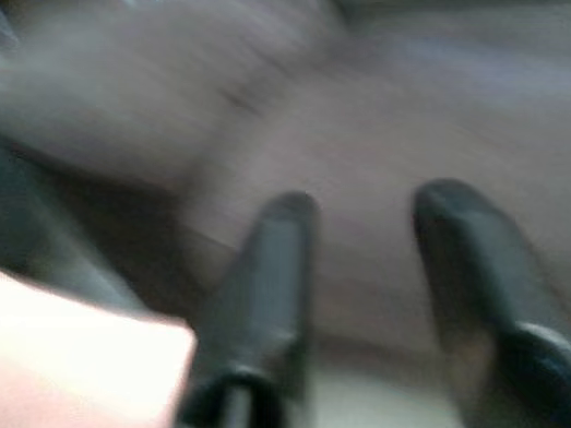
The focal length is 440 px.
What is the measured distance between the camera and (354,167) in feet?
1.48

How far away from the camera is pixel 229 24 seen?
53.2 centimetres

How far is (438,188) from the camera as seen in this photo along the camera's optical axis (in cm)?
8.6

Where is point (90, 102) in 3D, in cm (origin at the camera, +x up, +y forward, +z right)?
(10.8, 43.8, -18.9)

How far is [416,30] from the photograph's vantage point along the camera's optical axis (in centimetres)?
76.1

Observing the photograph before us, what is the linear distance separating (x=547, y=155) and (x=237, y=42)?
34.5 centimetres

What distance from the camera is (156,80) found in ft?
1.44

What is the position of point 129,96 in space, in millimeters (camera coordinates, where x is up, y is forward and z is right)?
(112, 429, -148)

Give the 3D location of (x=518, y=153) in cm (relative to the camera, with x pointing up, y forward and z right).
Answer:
(5.6, 39.7, 21.4)

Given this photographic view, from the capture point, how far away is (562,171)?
1.227 ft

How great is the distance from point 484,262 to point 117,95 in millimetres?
431

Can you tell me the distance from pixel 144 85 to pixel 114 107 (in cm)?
3.6

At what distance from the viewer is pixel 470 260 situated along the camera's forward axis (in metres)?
0.07

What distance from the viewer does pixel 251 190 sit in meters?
0.45

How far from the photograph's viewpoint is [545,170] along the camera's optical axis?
37.9cm

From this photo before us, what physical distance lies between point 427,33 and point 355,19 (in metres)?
0.12
